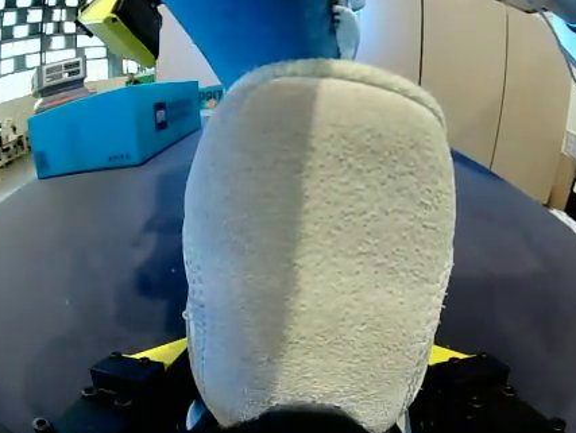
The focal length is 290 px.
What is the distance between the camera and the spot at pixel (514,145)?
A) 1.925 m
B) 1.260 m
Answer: A
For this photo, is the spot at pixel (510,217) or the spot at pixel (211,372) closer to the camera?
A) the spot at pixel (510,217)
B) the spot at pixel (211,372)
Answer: B
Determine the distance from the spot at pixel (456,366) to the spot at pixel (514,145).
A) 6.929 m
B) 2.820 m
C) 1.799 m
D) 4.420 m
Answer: B
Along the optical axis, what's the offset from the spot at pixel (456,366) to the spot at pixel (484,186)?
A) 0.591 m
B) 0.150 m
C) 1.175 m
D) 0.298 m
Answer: D
